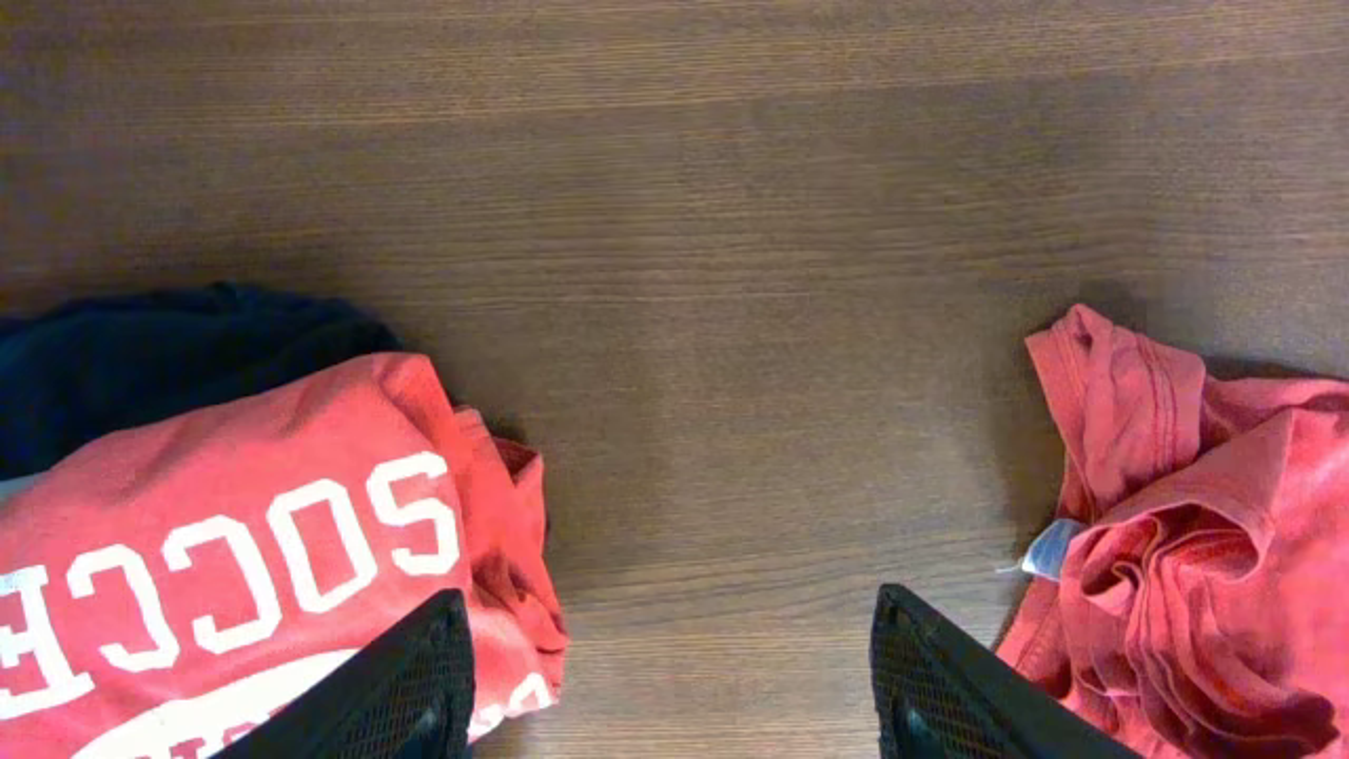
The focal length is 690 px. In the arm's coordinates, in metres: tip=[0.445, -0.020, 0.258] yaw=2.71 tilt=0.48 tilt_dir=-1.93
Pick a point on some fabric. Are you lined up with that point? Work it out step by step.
Fabric: at (237, 536)
Where the gripper would land: (694, 456)
Gap right in the image ≈ -0.162 m
Gap up in the image ≈ -0.021 m
Image right, in the arm's axes = (cos(yaw), sin(yaw)) = (cos(2.71), sin(2.71)) = (-0.908, 0.418)
Image up, in the arm's axes = (-sin(yaw), cos(yaw)) = (-0.418, -0.908)
Move = gap right × image right + gap up × image up = -0.162 × (-0.908, 0.418) + (-0.021) × (-0.418, -0.908) = (0.156, -0.049) m
Goal = tip + move = (0.445, -0.020) + (0.156, -0.049) = (0.601, -0.069) m
Distance to move = √(0.156² + (-0.049)²) = 0.164 m
Lined up (within 0.02 m)? 0.164 ≥ 0.02, so no
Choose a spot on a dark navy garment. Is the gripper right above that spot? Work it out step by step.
Dark navy garment: at (119, 361)
Where the gripper would land: (694, 456)
Gap right in the image ≈ -0.280 m
Gap up in the image ≈ 0.045 m
Image right, in the arm's axes = (cos(yaw), sin(yaw)) = (cos(2.71), sin(2.71)) = (-0.908, 0.418)
Image up, in the arm's axes = (-sin(yaw), cos(yaw)) = (-0.418, -0.908)
Move = gap right × image right + gap up × image up = -0.280 × (-0.908, 0.418) + 0.045 × (-0.418, -0.908) = (0.235, -0.158) m
Goal = tip + move = (0.445, -0.020) + (0.235, -0.158) = (0.680, -0.178) m
Distance to move = √(0.235² + (-0.158)²) = 0.283 m
Lined up (within 0.02 m)? 0.283 ≥ 0.02, so no
